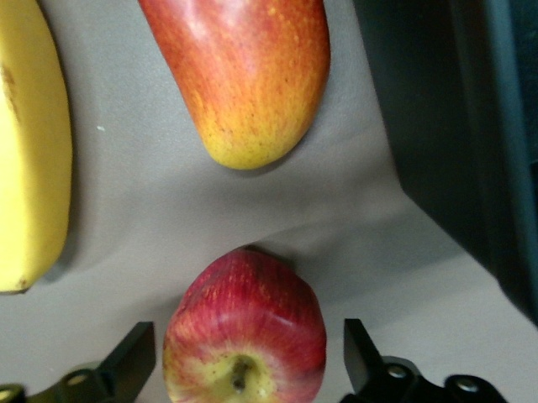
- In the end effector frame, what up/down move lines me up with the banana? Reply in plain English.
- Shift 0.087 metres up to line up.
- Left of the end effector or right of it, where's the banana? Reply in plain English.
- Looks like left.
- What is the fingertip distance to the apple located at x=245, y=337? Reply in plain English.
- Close to 0.051 metres.
